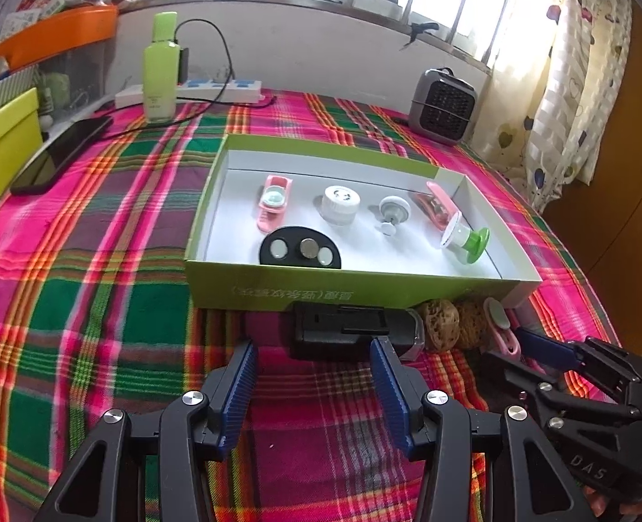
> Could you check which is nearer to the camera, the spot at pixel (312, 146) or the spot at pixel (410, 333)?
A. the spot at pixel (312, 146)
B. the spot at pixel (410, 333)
B
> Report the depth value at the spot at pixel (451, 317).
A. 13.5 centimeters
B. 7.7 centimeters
A
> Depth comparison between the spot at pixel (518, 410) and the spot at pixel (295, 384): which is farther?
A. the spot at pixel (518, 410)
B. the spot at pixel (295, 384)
B
